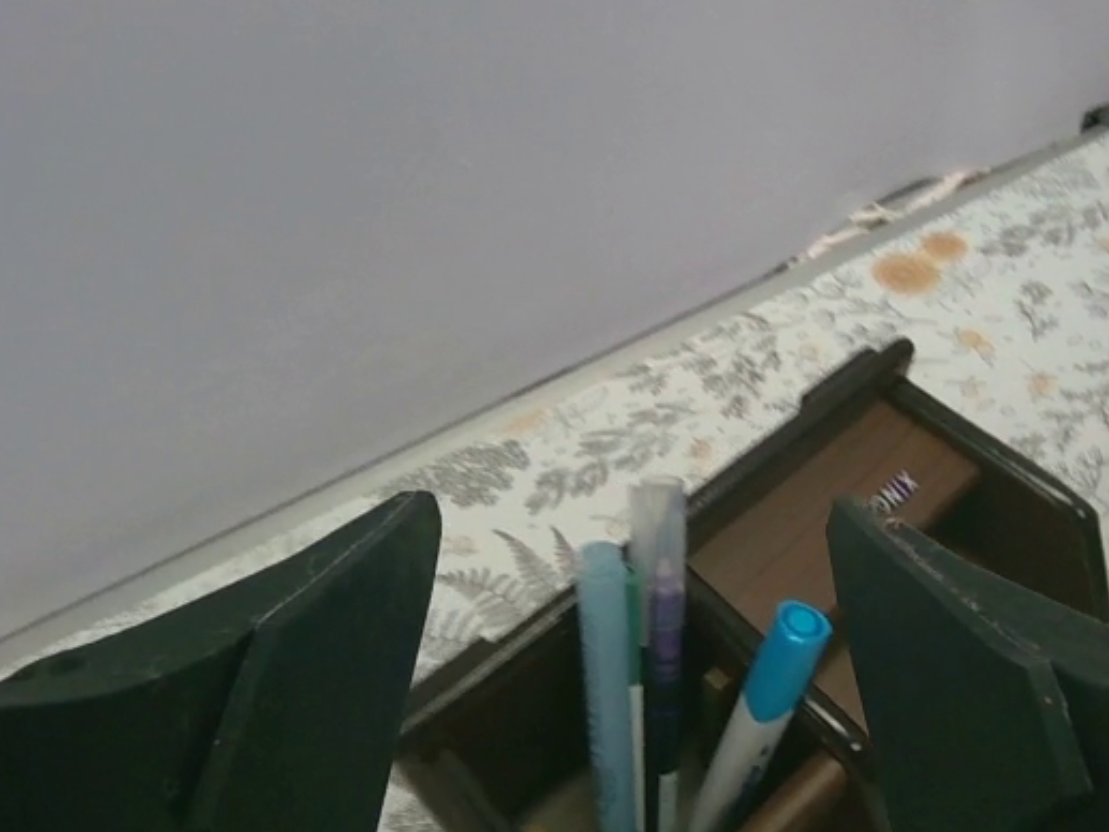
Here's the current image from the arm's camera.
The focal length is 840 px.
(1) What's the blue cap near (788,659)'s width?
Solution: Maybe 14 mm.
